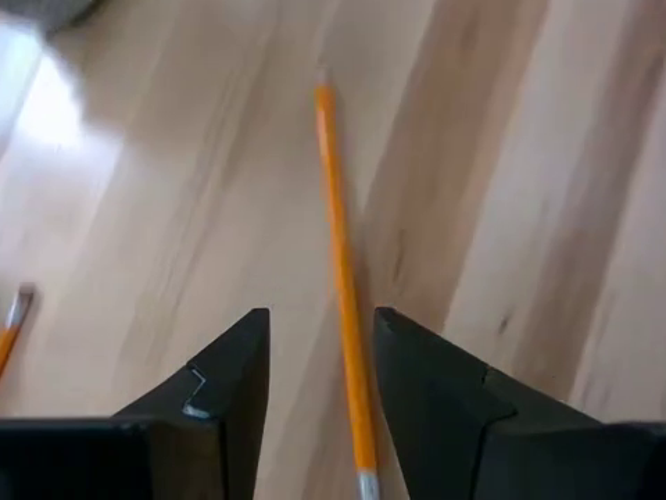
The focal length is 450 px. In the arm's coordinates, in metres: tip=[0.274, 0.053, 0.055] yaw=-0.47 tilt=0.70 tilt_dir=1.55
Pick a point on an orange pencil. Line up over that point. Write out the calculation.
Orange pencil: pixel (337, 264)
Going straight down, the gripper lands at: (379, 348)
Error right in the image ≈ -0.014 m
Error up in the image ≈ 0.033 m
Image right, in the arm's axes = (cos(yaw), sin(yaw)) = (cos(-0.47), sin(-0.47)) = (0.892, -0.453)
Image up, in the arm's axes = (-sin(yaw), cos(yaw)) = (0.453, 0.892)
Move = error right × image right + error up × image up = -0.014 × (0.892, -0.453) + 0.033 × (0.453, 0.892) = (0.002, 0.036) m
Target = tip + move = (0.274, 0.053) + (0.002, 0.036) = (0.276, 0.089) m
Length of the move = √(0.002² + 0.036²) = 0.036 m
Lined up already (within 0.02 m)? 0.036 ≥ 0.02, so no
